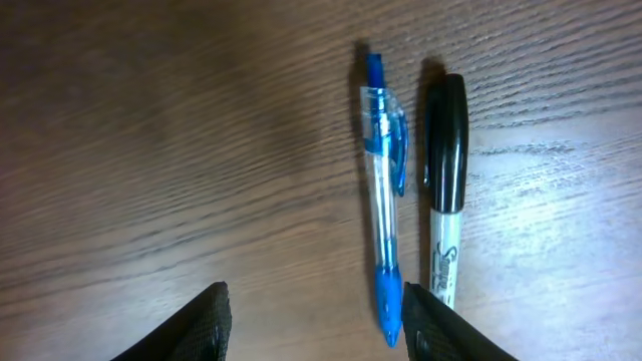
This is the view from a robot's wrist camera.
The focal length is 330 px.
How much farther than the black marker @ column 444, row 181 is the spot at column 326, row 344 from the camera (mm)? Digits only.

63

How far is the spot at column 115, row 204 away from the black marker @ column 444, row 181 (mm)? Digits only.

142

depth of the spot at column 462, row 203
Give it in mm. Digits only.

125

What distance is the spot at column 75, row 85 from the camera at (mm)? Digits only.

124

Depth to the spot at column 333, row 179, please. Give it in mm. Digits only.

136

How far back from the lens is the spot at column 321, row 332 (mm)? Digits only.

178

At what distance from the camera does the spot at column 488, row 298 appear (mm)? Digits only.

161

